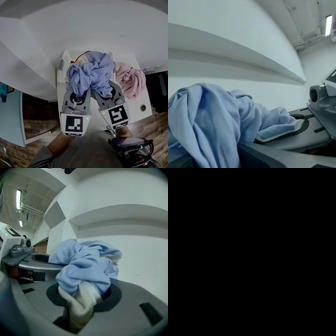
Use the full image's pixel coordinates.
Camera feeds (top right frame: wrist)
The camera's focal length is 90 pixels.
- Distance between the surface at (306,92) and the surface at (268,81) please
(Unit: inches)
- About 149.6 inches apart.
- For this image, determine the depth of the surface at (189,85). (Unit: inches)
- 13.7 inches or so.
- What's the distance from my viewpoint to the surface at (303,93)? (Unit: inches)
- Roughly 138.4 inches from the viewpoint.
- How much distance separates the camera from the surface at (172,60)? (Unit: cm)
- Looks like 31.1 centimetres.
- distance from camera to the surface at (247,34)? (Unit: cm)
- 62.1 centimetres.
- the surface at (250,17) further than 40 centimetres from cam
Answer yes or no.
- Yes.
